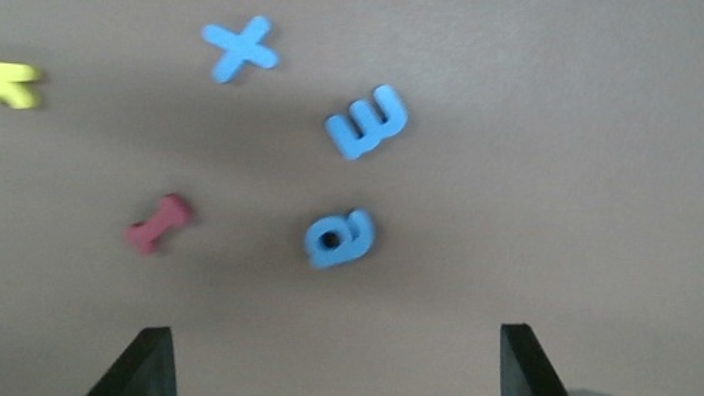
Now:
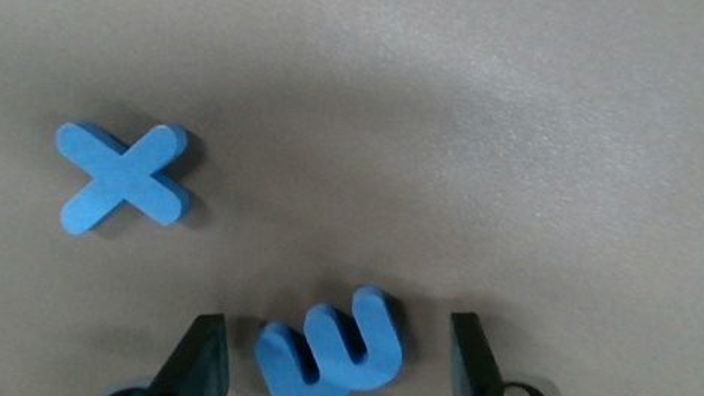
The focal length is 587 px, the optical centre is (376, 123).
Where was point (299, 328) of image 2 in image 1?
[349, 115]
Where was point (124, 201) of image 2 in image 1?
[245, 61]
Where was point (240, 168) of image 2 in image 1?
[302, 34]
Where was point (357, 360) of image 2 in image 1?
[383, 123]
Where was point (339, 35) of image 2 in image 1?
out of view
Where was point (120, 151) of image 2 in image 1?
[237, 35]
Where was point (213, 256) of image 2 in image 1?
[296, 84]
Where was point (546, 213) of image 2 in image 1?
[470, 28]
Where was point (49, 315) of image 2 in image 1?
[214, 132]
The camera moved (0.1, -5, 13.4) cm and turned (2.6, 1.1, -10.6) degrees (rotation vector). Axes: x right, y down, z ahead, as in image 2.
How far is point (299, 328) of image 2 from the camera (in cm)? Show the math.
Match in image 1: (349, 115)
Lens distortion: small
With the camera's turn undone = (349, 115) rotated by (-2.6, -1.1, 10.6) degrees = (337, 136)
Disparity in y = 136 − 328 = -192 px
Pixels from centre = 136 − 123 = 13 px
Depth = (focal length × move down − pixels from centre × move ahead) ÷ disparity = (587 × (-5) − 13 × 13.4) ÷ (-192) = (-2935 − 174.2) ÷ (-192) = -3109.2 ÷ (-192) = 16.2 cm
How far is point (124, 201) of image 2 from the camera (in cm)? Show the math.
Match in image 1: (245, 61)
Lens distortion: small
With the camera's turn undone = (245, 61) rotated by (-2.6, -1.1, 10.6) degrees = (245, 63)
Disparity in y = 63 − 201 = -138 px
Pixels from centre = 63 − 123 = -60 px
Depth = (focal length × move down − pixels from centre × move ahead) ÷ disparity = (587 × (-5) − (-60) × 13.4) ÷ (-138) = (-2935 − (-804)) ÷ (-138) = -2131 ÷ (-138) = 15.4 cm
